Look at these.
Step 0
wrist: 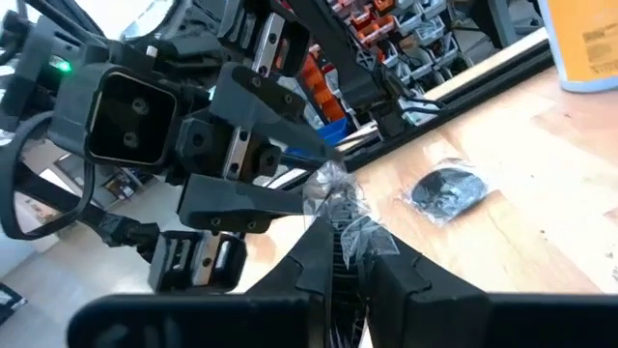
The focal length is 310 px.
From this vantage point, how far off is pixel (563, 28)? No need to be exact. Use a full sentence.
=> Pixel (563, 28) lies at roughly 38 cm from the camera.
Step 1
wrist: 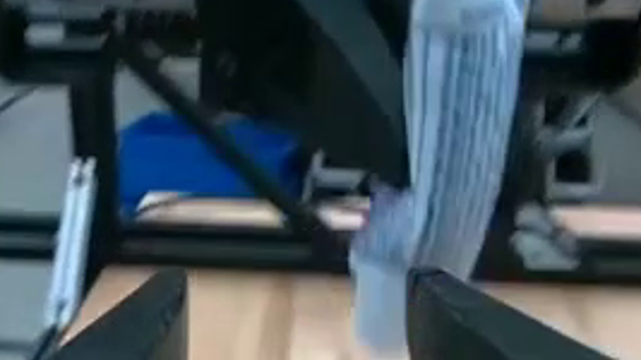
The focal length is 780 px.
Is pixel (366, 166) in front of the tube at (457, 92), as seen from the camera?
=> No.
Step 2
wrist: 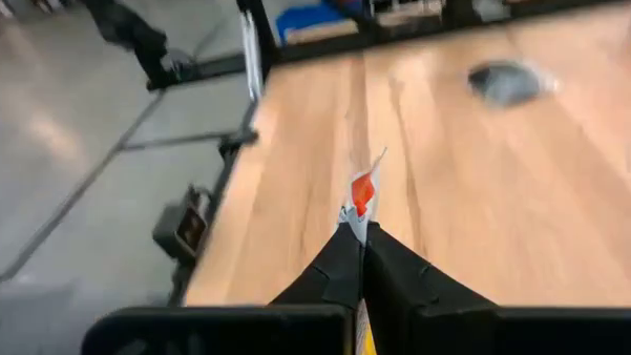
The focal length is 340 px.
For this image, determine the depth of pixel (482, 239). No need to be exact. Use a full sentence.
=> Pixel (482, 239) is at a depth of 30 cm.
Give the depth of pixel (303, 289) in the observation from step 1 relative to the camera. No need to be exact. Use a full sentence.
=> Relative to the camera, pixel (303, 289) in the observation from step 1 sits at a depth of 71 cm.
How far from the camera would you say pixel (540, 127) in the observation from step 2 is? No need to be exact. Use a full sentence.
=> The distance from the camera to pixel (540, 127) in the observation from step 2 is 38 cm.
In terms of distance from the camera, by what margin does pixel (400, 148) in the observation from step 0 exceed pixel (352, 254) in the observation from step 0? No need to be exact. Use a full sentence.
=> The additional distance from the camera to pixel (400, 148) in the observation from step 0, beyond pixel (352, 254) in the observation from step 0, is 48 cm.
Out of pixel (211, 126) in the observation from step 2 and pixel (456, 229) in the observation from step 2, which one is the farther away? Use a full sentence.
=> Ranking pixel (211, 126) in the observation from step 2 and pixel (456, 229) in the observation from step 2 by depth, the farther comes out as pixel (211, 126) in the observation from step 2.
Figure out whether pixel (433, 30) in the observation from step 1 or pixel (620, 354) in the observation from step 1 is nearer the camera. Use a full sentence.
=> Of pixel (620, 354) in the observation from step 1 and pixel (433, 30) in the observation from step 1, nearest the camera position is pixel (433, 30) in the observation from step 1.
